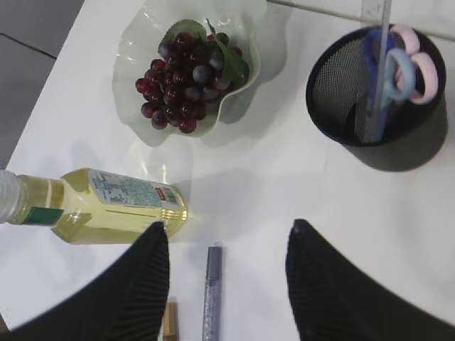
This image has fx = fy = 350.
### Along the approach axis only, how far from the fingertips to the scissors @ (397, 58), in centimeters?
11.1cm

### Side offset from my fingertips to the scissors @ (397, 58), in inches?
Right: 4.1in

